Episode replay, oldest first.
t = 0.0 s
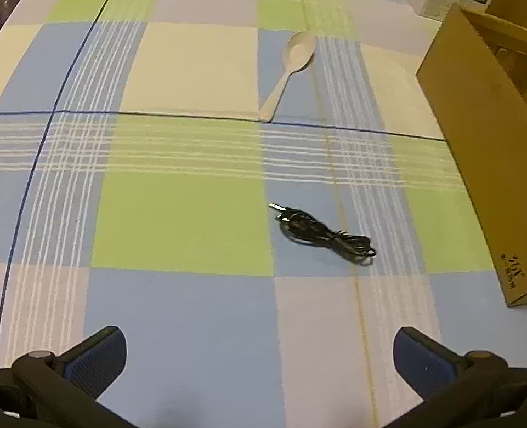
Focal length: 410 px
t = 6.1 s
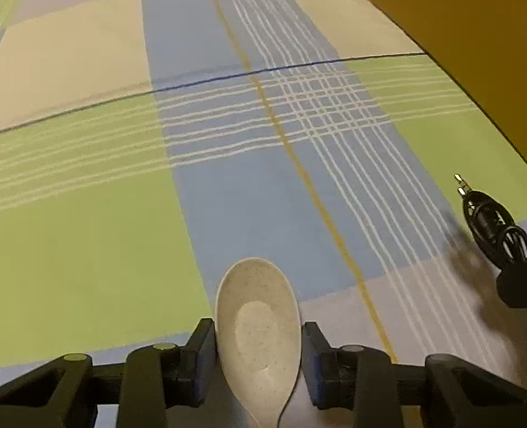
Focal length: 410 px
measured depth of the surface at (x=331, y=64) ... 12 in.
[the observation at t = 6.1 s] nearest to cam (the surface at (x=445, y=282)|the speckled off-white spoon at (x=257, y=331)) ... The speckled off-white spoon at (x=257, y=331).
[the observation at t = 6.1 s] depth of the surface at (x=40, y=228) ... 8 in.
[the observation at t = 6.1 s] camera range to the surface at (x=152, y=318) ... 7 in.
